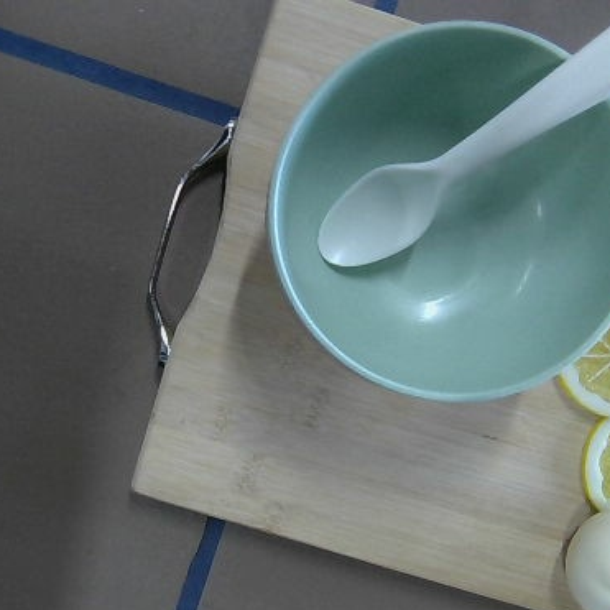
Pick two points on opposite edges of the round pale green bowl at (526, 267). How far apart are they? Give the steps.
Actual size ~ 13.5 cm
Edges: (325, 84), (592, 343)
Apparent size = sqrt((592 - 325)**2 + (343 - 84)**2) = 372 px
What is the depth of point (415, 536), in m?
0.36
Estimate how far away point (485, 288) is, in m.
0.32
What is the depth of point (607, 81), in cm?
26.1
